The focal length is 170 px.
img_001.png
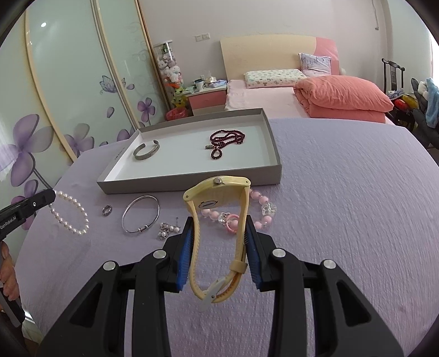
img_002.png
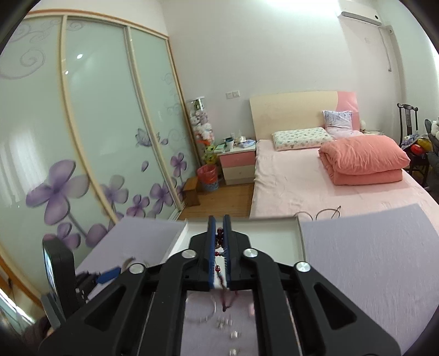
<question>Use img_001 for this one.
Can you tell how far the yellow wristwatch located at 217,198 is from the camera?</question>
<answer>I'd estimate 4.6 inches.</answer>
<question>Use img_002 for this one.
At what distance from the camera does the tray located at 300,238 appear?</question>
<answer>I'd estimate 13.4 inches.</answer>
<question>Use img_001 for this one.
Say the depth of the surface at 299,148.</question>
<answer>Roughly 11.1 inches from the viewpoint.</answer>
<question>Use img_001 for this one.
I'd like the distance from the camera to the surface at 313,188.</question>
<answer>Somewhere near 8.4 inches.</answer>
